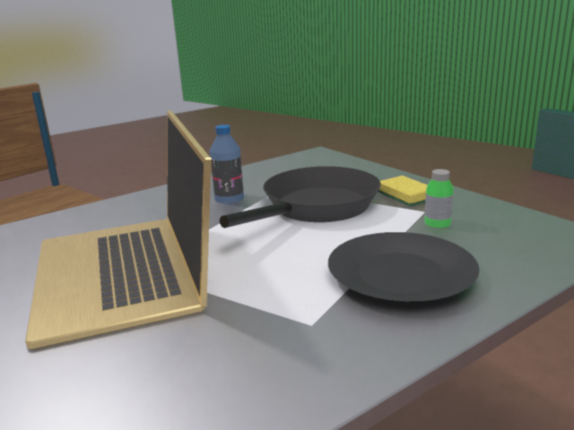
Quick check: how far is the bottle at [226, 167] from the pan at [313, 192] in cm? 19.8 centimetres.
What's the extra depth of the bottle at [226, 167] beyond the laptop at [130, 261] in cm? 23.2 centimetres.
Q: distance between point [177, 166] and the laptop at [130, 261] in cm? 17.5 centimetres.
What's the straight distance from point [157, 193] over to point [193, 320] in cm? 55.0 centimetres.
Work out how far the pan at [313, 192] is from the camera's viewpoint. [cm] 118.2 centimetres.
